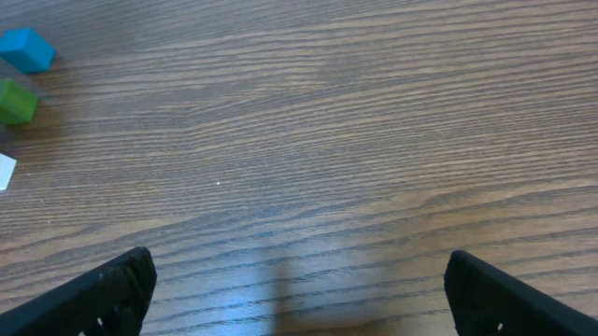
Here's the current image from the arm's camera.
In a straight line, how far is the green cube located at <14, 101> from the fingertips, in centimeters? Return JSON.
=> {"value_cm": 29.2}
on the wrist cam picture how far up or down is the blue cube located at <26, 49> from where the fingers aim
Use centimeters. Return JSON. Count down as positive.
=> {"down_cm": -4.1}
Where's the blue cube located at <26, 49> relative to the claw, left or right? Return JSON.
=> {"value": "left"}
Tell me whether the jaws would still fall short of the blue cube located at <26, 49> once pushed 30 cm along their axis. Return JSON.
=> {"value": false}
